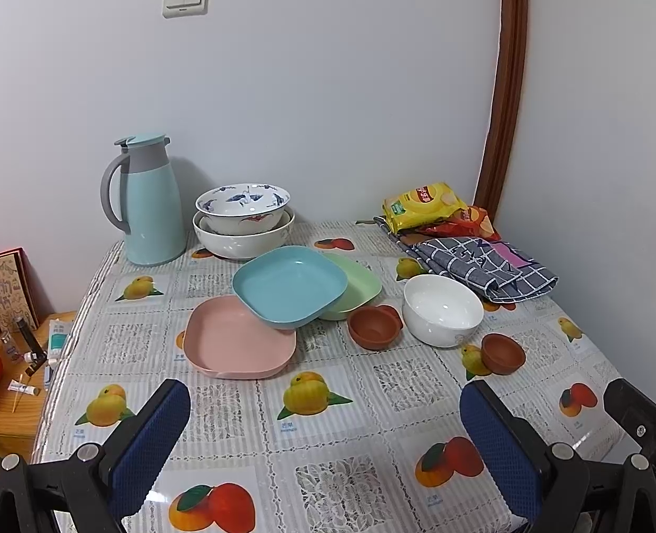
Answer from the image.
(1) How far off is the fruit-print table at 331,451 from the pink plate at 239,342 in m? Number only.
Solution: 0.186
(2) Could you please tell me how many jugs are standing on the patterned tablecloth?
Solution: Just one
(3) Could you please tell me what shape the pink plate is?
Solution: Square with rounded corners
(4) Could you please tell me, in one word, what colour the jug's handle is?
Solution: Grey
